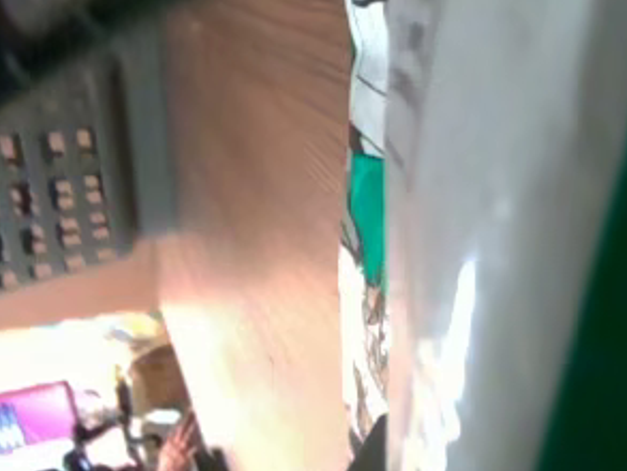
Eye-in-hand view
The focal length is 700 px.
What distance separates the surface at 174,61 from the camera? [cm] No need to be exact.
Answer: 44
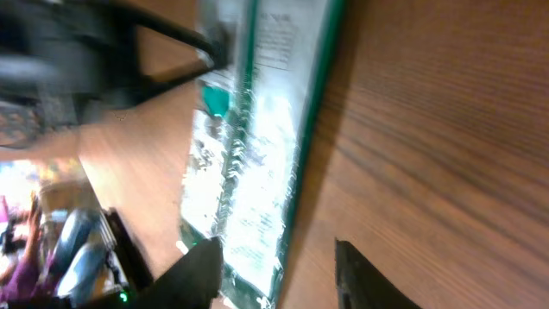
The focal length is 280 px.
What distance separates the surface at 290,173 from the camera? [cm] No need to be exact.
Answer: 18
